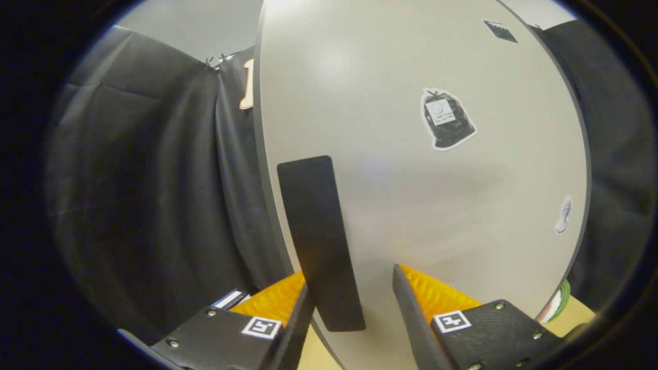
- What's the distance from my viewpoint to pixel (217, 263), in mm?
- 622 mm
- Estimate depth: pixel (259, 320). (in mm)
- 70 mm
- How far does pixel (233, 214) lie from the point of view of this shot, in mm?
- 658 mm
- What's the distance to pixel (224, 137) from the camera position, in mm?
- 636 mm
- Estimate how far from the lens pixel (240, 181) is. (in mm)
- 652 mm
- Pixel (240, 181) from pixel (217, 263), distance, in mm?
- 349 mm
